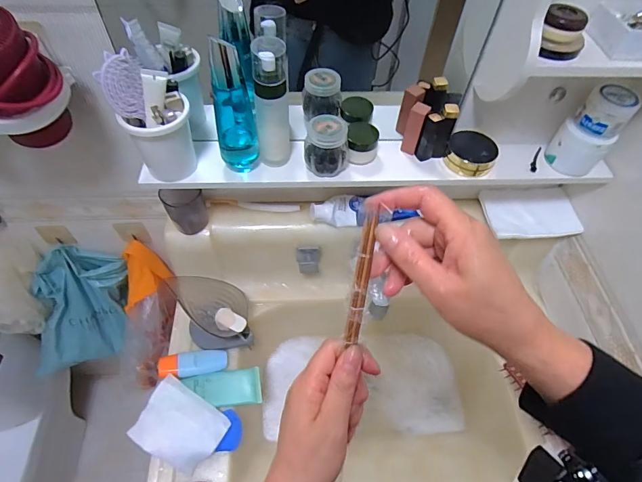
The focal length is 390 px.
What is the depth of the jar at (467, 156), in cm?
58.3
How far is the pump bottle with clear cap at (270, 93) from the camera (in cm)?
50.9
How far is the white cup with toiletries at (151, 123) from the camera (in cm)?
50.2
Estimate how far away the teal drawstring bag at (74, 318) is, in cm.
86.3
